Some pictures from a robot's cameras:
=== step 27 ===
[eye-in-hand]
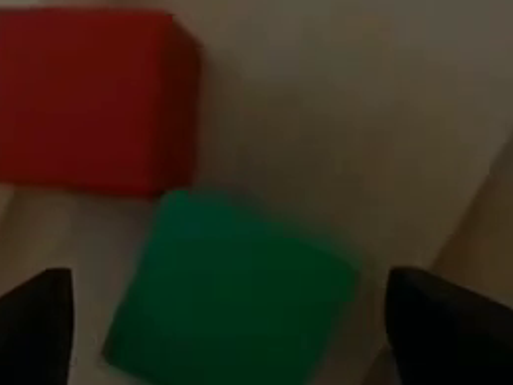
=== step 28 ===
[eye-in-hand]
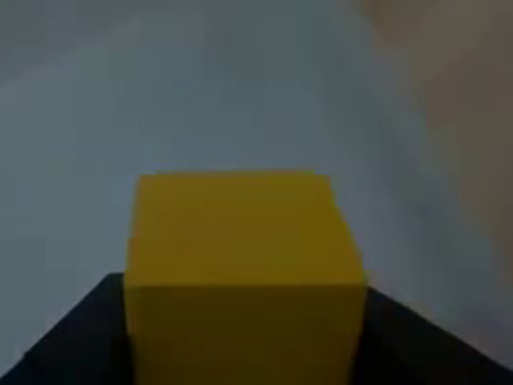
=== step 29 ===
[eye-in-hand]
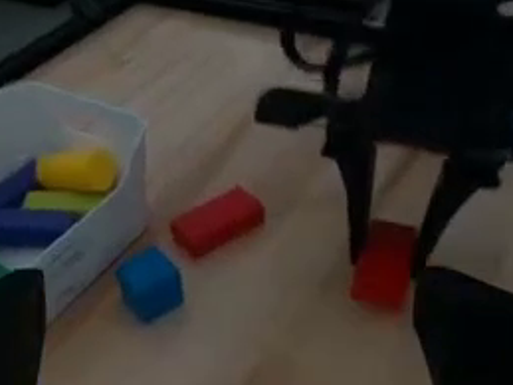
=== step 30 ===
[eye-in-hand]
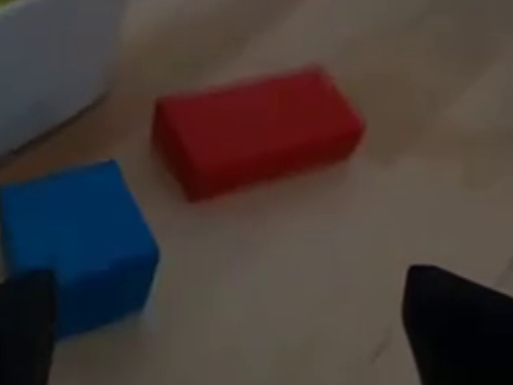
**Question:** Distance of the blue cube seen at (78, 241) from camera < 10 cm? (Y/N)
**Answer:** N

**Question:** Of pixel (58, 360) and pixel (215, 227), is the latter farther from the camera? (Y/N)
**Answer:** Y

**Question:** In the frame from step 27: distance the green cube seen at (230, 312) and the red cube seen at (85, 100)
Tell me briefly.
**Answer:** Just about 4.0 cm.

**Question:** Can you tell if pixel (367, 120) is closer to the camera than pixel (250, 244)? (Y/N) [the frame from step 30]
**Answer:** N

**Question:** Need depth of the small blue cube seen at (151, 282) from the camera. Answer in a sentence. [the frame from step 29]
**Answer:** Its depth is about 38.1 cm.

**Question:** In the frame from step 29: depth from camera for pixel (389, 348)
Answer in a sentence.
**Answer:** The depth is 37.7 cm.

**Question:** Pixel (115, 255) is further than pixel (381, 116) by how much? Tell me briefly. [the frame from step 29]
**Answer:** Estimated 10.2 cm.

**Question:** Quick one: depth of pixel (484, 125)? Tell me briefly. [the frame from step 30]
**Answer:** Maybe 24.6 cm.

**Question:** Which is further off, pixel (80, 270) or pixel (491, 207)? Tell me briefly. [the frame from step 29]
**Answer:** pixel (491, 207)

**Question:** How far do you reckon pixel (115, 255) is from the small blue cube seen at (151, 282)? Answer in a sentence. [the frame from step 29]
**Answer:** I'd say 5.9 cm.

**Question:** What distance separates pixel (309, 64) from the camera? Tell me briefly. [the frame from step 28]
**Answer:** Around 20.6 cm.

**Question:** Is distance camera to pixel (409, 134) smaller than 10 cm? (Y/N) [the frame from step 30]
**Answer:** N

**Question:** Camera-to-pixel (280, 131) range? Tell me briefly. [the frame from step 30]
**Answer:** 19.8 cm from the camera.

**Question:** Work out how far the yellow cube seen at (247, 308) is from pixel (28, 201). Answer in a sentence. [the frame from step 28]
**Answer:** I'd say 13.7 cm.

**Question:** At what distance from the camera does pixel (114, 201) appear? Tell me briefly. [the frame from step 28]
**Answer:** Roughly 19.7 cm.

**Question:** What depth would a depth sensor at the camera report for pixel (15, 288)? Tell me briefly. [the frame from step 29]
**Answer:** Somewhere near 9.2 cm.

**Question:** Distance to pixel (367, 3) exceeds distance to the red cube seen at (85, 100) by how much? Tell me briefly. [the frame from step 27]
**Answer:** 2.3 cm farther.

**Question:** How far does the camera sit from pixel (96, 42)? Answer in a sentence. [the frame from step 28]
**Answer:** It's 20.2 cm away.

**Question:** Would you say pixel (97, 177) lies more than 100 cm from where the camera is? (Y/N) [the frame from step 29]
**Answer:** N

